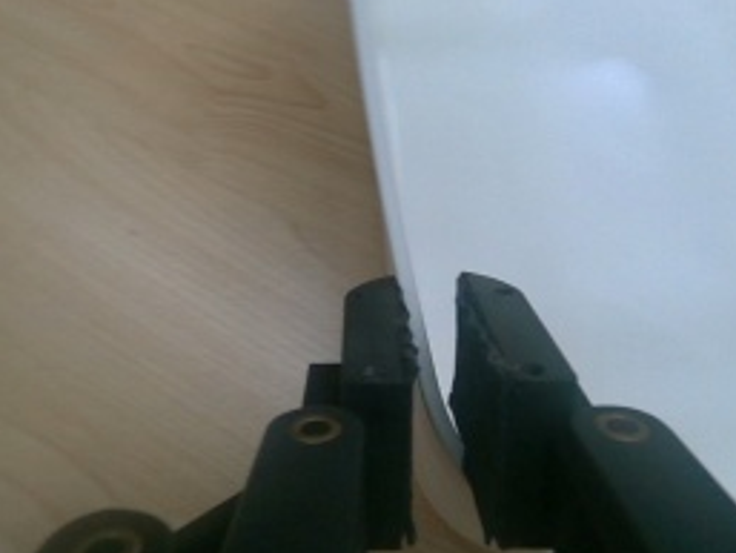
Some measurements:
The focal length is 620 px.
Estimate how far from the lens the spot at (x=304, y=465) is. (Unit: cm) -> 6.6 cm
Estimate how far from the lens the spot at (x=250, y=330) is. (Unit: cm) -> 19.8 cm
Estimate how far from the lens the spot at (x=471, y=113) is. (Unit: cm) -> 23.1 cm
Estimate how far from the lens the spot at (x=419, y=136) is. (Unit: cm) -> 22.5 cm
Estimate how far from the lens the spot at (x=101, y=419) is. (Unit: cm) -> 18.5 cm
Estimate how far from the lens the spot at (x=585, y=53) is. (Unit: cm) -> 24.4 cm
